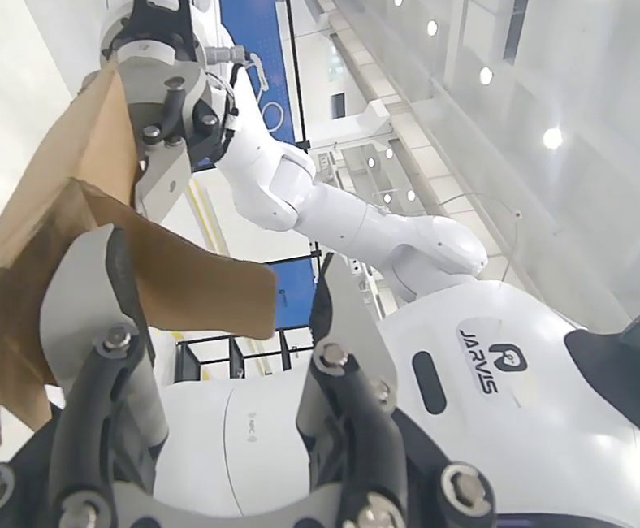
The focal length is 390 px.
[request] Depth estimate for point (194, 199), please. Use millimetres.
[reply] 3736
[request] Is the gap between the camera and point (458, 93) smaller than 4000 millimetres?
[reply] no
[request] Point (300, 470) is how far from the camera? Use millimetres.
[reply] 458
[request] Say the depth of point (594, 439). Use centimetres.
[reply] 40.1
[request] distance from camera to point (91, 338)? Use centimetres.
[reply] 8.3
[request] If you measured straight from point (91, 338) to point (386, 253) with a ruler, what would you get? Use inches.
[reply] 23.3
